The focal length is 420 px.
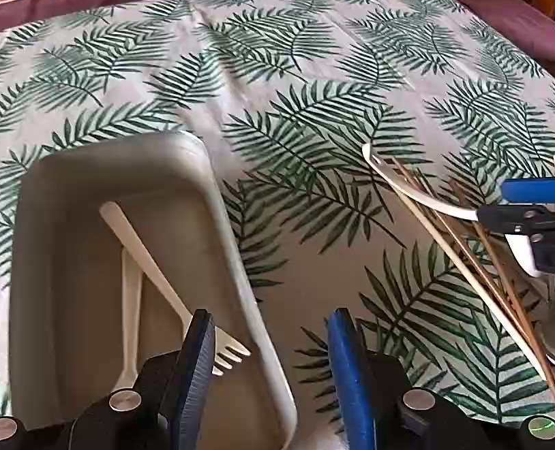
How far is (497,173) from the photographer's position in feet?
1.131

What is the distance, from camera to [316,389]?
21.6 cm

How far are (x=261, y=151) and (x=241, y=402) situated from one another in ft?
0.651

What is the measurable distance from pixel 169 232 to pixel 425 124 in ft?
0.856

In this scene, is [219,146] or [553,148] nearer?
[219,146]

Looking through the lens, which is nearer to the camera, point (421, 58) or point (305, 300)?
point (305, 300)

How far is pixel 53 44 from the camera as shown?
0.448m

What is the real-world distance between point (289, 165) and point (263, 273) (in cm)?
10.3

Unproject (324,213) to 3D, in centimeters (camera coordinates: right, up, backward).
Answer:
(3.3, 0.8, -29.7)

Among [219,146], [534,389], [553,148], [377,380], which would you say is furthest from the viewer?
[553,148]

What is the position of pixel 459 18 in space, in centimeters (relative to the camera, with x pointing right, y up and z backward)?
(31.0, 34.8, -60.2)

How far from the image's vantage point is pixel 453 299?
10.16 inches

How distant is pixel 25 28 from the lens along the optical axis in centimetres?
47.8

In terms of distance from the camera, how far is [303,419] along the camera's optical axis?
0.670 feet

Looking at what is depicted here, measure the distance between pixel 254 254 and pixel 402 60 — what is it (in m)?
0.337

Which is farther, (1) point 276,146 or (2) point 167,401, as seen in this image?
(1) point 276,146

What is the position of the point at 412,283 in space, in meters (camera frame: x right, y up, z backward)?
(0.088, -0.039, -0.264)

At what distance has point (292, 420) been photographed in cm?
16.2

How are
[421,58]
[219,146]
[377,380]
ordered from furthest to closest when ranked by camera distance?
[421,58] > [219,146] > [377,380]

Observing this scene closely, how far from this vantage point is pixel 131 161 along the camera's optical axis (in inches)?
10.34

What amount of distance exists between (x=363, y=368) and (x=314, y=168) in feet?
0.825

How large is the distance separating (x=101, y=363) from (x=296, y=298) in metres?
0.122

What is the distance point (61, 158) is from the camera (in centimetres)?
24.2
